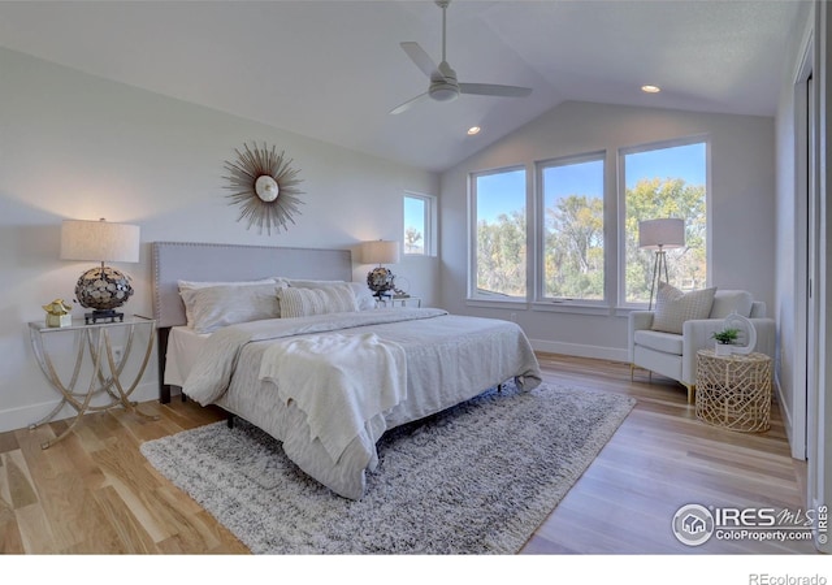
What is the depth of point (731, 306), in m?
3.387
